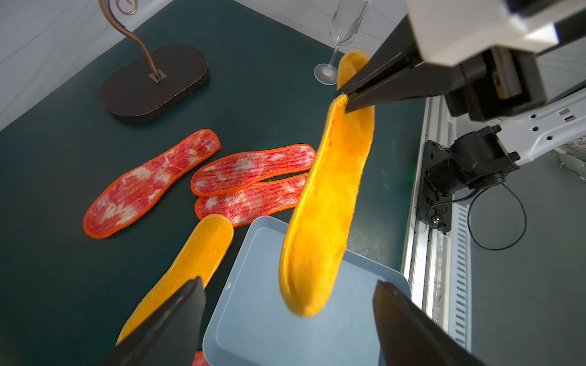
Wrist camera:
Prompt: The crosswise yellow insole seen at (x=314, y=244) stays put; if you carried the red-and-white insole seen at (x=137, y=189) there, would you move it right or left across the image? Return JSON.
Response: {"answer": "right"}

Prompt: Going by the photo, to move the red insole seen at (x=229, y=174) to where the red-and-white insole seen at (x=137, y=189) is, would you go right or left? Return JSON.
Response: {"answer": "left"}

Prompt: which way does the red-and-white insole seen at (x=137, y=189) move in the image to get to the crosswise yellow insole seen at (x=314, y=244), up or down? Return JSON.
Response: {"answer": "down"}

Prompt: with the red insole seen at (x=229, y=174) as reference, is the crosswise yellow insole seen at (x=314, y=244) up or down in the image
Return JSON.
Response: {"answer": "down"}

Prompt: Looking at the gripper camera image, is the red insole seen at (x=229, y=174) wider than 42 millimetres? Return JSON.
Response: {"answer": true}

